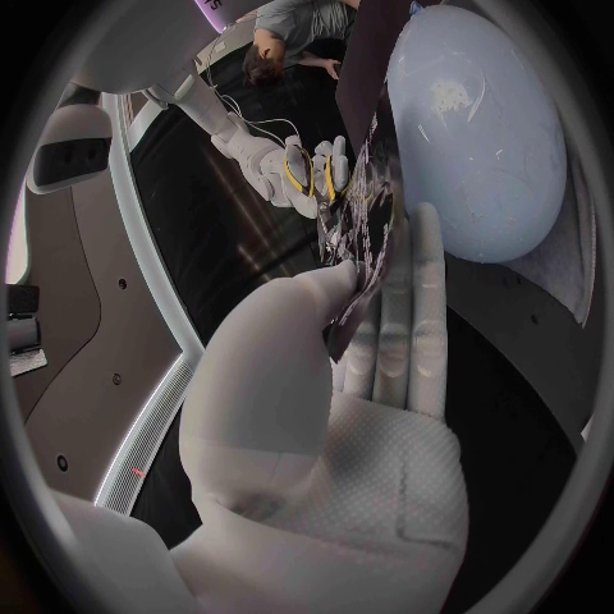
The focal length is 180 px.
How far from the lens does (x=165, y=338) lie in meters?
1.09

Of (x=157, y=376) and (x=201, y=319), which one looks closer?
(x=157, y=376)

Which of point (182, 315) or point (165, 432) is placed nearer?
point (165, 432)

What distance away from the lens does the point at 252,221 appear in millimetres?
1170

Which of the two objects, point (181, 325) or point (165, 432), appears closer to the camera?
point (165, 432)

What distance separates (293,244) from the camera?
124.7 centimetres

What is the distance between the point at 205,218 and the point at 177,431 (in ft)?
4.08

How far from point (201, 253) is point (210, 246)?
0.10m

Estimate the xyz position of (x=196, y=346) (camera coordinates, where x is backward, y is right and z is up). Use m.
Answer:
(-1.338, -1.003, -0.274)

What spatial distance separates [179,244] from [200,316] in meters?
0.52

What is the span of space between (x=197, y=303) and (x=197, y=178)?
2.676ft

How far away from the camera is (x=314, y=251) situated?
1241mm

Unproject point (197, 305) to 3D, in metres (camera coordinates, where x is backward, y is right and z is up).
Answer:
(-1.312, -0.959, 0.017)

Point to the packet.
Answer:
[362, 244]

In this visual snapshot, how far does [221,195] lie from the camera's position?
1.08 m

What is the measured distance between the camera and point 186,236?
113.1cm

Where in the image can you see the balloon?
[480,128]

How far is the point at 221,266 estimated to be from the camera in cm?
124.0

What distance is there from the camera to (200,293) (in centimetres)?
128.3
